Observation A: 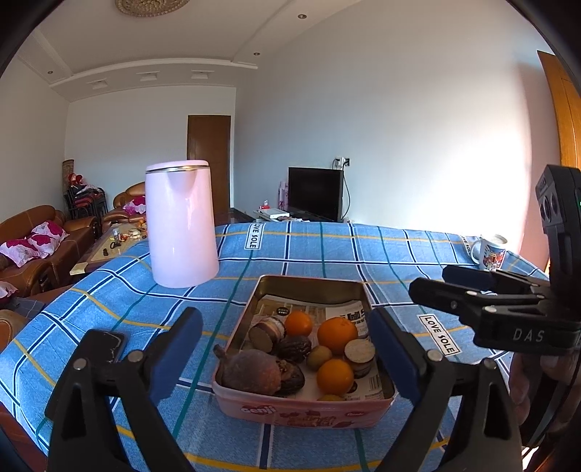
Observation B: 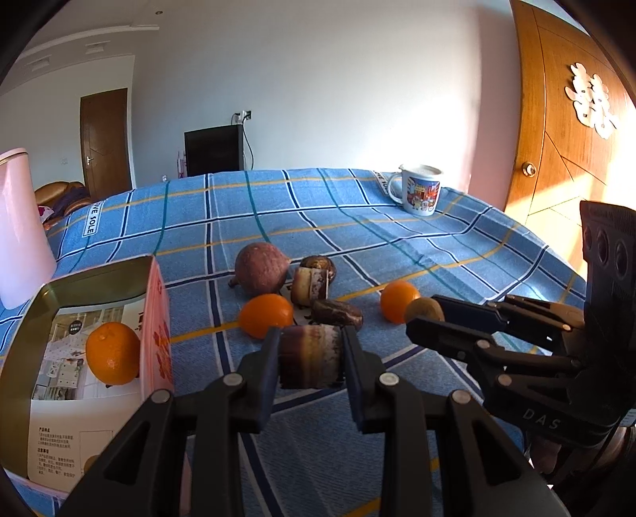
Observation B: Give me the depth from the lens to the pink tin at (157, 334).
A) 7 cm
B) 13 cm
B
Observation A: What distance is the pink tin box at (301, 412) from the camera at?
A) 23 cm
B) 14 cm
B
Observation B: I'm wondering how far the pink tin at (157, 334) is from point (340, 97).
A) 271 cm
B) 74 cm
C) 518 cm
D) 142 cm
D
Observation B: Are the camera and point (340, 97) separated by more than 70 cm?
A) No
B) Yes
B
